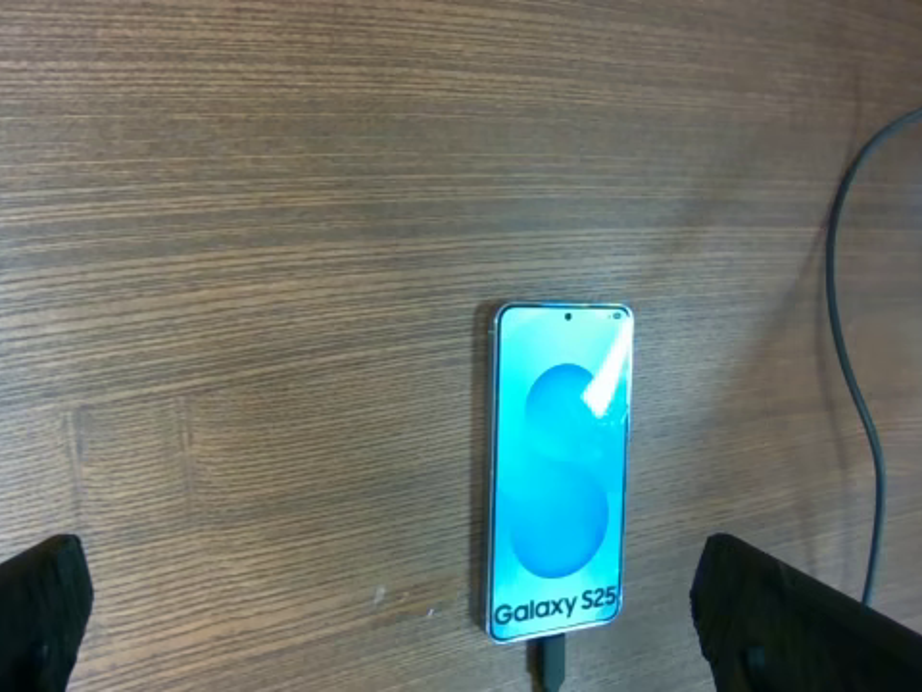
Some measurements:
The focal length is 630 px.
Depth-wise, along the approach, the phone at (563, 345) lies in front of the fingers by 17.0 centimeters.
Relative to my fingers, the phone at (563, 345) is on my right.
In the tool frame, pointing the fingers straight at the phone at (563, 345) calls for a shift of 7.2 centimeters to the right and 4.4 centimeters down.
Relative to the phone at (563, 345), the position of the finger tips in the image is lower.
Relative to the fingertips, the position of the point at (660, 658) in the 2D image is lower.
